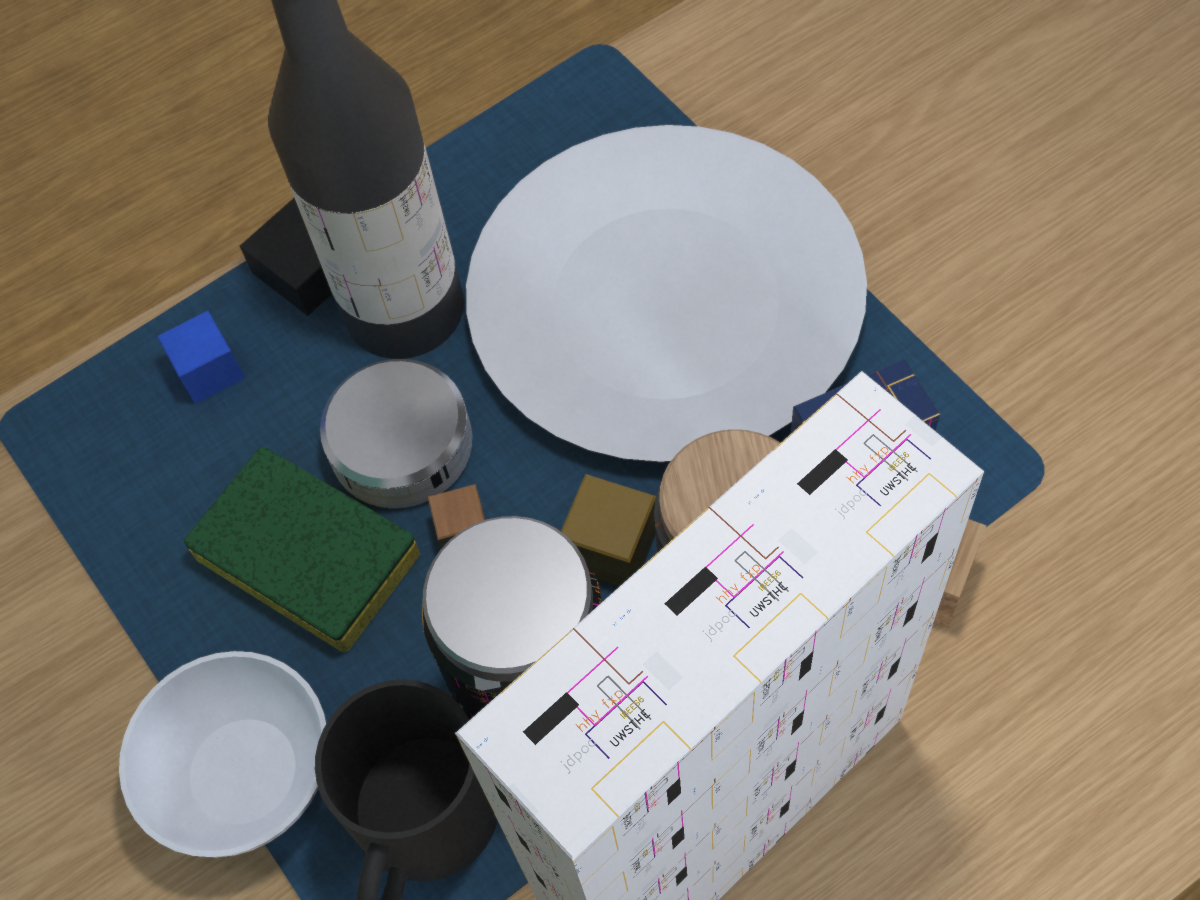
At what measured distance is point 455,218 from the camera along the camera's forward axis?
100.4cm

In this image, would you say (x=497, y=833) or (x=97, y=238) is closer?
(x=497, y=833)

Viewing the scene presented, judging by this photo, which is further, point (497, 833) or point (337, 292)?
point (337, 292)

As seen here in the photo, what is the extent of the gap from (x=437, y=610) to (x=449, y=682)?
0.047 m

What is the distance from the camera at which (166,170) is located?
79.87 inches

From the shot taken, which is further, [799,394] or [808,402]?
[799,394]

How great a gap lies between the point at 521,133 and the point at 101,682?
17.25 inches

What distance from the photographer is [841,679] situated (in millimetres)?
640

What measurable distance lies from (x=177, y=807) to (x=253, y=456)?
20.3 cm

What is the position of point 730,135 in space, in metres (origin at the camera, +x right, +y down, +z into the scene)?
(0.083, -0.200, 0.991)

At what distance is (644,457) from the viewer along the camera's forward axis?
2.913ft

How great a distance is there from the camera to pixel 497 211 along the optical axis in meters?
0.975

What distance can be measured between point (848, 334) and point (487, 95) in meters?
1.236

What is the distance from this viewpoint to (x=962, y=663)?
0.845 meters

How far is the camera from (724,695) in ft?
1.764

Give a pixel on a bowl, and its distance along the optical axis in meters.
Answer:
[222, 754], 0.843 meters

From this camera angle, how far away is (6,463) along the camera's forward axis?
0.943 metres

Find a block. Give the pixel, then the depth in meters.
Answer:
(201, 357), 0.927 meters

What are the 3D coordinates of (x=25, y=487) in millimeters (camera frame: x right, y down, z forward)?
(-344, 22, 935)
